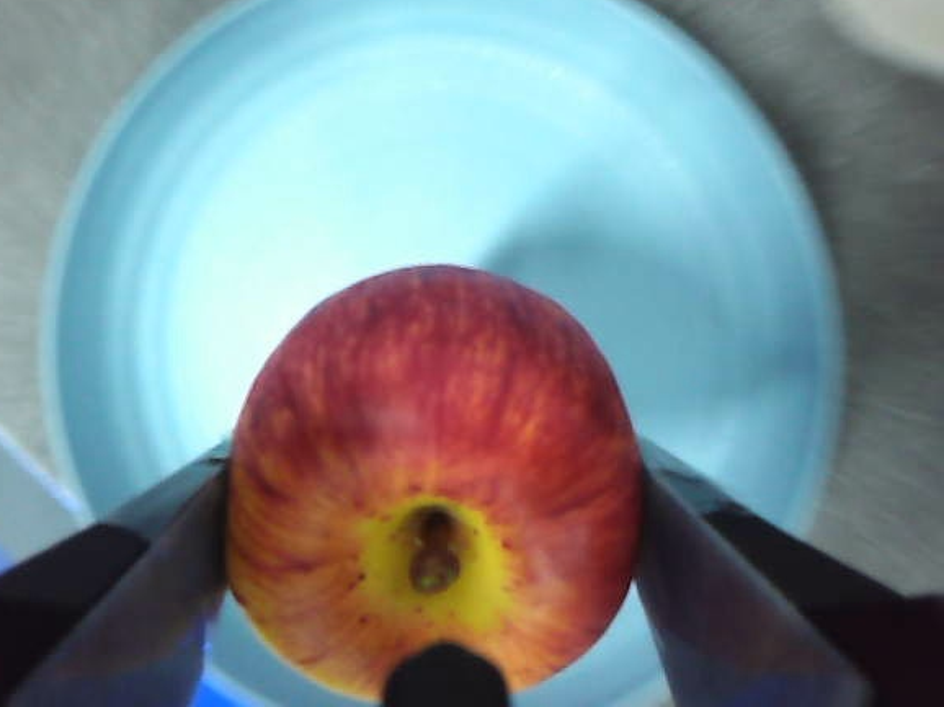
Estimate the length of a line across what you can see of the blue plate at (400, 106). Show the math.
True size ≈ 19.7 cm
Edge pixels: (63, 225), (823, 242)
Size in the image = √((823 - 63)² + (242 - 225)²) = 760 px
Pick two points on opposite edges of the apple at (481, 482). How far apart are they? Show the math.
True size ≈ 5.5 cm
Edge pixels: (231, 482), (641, 482)
Size in the image = 641 - 231 = 410 px
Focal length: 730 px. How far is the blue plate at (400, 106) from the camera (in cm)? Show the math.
Distance = focal length × true size / size in the image = 730 × 19.7 / 760 = 18.9 cm
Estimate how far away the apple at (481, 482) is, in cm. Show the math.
Distance = focal length × true size / size in the image = 730 × 5.5 / 410 = 9.8 cm
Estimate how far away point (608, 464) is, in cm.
9.6
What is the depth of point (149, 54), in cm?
23.2
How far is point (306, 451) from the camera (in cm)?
9.2
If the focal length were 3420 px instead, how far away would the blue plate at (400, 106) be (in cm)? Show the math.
Distance = focal length × true size / size in the image = 3420 × 19.7 / 760 = 88.7 cm
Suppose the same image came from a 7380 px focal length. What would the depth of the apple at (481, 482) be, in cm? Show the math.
Distance = focal length × true size / size in the image = 7380 × 5.5 / 410 = 99.0 cm
